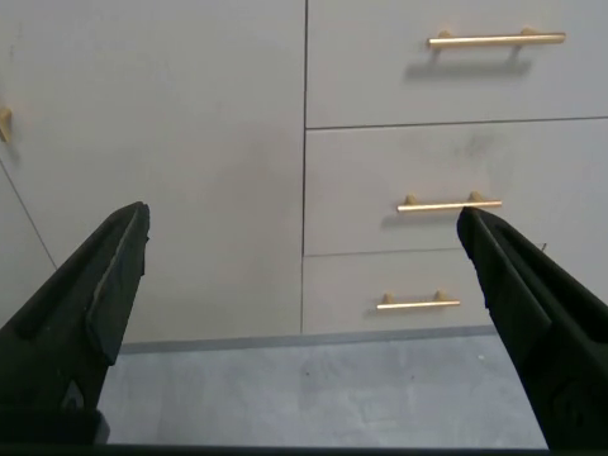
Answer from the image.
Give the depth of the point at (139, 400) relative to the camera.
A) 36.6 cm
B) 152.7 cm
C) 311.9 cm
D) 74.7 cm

D

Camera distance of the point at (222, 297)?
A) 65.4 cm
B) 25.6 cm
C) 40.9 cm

A

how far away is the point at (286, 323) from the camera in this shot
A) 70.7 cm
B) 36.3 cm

A

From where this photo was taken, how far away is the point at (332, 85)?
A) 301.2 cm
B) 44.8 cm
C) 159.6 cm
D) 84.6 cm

B

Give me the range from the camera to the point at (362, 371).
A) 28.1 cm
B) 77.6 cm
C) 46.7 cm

B

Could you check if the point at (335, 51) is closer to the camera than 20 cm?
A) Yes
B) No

B

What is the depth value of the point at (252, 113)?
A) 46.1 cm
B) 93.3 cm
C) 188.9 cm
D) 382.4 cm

A

